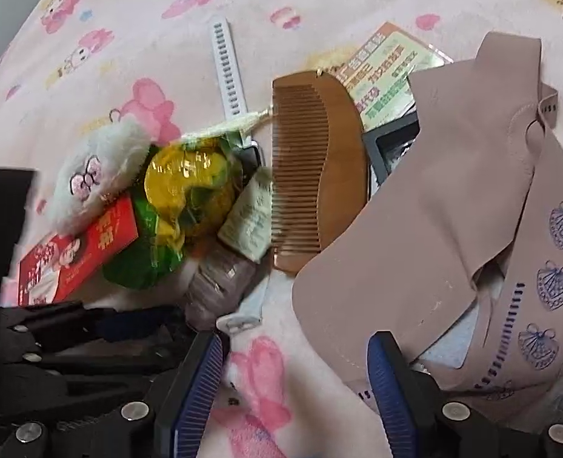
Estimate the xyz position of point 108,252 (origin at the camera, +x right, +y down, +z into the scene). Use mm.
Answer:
(-112, 14, 222)

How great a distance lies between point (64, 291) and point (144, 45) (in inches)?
8.10

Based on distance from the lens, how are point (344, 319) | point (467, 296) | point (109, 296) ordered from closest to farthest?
point (467, 296), point (344, 319), point (109, 296)

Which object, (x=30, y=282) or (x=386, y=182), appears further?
(x=30, y=282)

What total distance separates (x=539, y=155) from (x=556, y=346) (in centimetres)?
8.0

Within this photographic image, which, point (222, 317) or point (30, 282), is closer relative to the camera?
point (222, 317)

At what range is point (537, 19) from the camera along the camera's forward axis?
0.545ft

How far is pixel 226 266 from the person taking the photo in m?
0.198

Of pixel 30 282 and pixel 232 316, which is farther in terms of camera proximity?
pixel 30 282

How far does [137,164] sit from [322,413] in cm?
18.9

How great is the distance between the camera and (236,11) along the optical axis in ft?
0.853

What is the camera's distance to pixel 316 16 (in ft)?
0.783

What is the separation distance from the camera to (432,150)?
15.4cm

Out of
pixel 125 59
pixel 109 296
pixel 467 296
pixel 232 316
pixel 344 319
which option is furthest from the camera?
pixel 125 59

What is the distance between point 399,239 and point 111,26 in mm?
402

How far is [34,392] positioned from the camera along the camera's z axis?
0.102 m

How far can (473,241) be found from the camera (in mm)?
128

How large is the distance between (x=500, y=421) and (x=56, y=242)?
1.015 feet

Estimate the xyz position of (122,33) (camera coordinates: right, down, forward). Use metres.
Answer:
(-0.169, -0.207, 0.330)

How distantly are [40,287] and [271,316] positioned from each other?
192 mm

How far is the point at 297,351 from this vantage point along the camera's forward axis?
163 millimetres

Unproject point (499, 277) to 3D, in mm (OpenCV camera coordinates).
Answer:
(82, 18, 124)

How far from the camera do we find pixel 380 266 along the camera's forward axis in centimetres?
15.2
